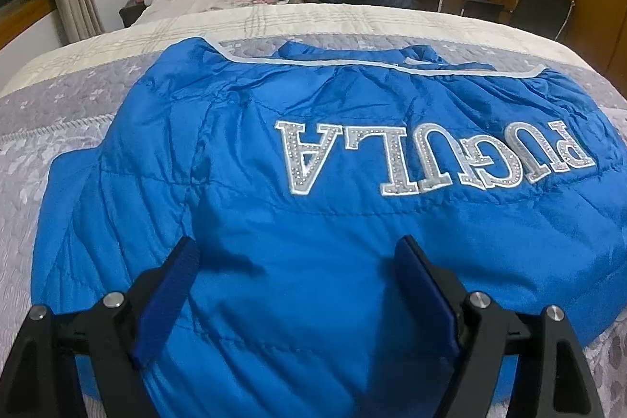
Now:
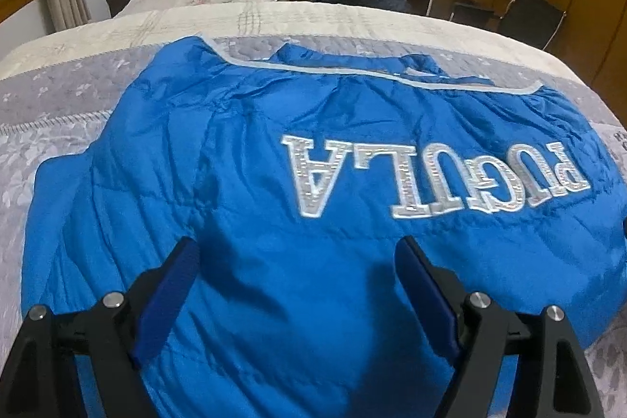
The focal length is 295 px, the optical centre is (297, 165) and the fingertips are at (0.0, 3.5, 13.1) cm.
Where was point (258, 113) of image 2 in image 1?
[253, 101]
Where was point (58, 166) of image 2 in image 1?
[70, 160]
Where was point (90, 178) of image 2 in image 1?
[98, 166]
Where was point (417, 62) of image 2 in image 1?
[417, 52]
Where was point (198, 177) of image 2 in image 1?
[194, 159]
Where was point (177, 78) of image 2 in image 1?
[181, 75]
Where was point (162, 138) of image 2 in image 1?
[164, 127]
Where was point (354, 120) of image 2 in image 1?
[347, 105]
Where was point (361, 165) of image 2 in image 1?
[352, 146]
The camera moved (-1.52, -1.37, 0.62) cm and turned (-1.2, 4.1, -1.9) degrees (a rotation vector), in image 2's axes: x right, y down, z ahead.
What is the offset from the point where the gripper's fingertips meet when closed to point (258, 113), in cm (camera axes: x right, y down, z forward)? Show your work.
Same point in image 1: (253, 101)
Lens distortion: small
Without the rotation = (253, 101) rotated by (1.2, -4.1, 1.9) degrees = (233, 92)
Parallax in x = 233 - 258 = -25 px
Pixels from centre = 233 - 297 = -64 px
Depth = (focal length * move right - pixels from centre * move ahead) / parallax = (295 * (-1.52) - (-64) * 0.62) / (-25) = (-448.4 - (-39.68)) / (-25) = -408.72 / (-25) = 16.3 cm
Right of the camera = (x - centre x) * depth / focal length = (258 - 297) * 16.3 / 295 = -2.2 cm
Down from the camera = (y - centre y) * depth / focal length = (113 - 165) * 16.3 / 295 = -2.9 cm
From the fingertips = (right, down, depth) - fingertips = (-2.2, -2.9, 16.3) - (0.0, 3.5, 13.1) = (-2.2, -6.4, 3.2) cm
Would closing now pinch that exact spot? no
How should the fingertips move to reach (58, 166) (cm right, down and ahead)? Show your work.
Same point in image 1: (70, 160)
Lens distortion: too large to triangulate
Depth by eye: about 13.6 cm
Right of the camera: about -14.5 cm
Down from the camera: about 0.0 cm
From the fingertips = (right, down, depth) - fingertips = (-14.5, 0.0, 13.6) - (0.0, 3.5, 13.1) = (-14.5, -3.5, 0.5) cm
Would closing now pinch that exact spot? no
